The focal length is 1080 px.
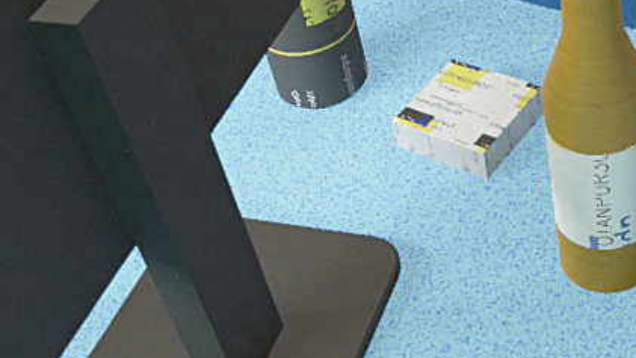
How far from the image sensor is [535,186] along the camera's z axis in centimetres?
72.3

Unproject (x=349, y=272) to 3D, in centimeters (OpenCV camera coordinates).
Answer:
(2.1, 5.9, 69.2)

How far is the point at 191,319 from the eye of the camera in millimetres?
595

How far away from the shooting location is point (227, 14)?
618mm

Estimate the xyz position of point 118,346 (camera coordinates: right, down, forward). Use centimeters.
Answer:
(-12.2, 10.3, 69.2)

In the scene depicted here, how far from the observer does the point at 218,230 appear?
0.586 meters

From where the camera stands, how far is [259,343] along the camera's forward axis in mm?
646

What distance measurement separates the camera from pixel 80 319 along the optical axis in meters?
0.533

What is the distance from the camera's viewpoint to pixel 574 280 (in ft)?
2.144

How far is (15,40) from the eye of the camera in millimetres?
467

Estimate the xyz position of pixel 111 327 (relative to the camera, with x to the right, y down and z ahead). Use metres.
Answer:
(-0.129, 0.093, 0.705)

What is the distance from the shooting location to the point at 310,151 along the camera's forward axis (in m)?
0.800
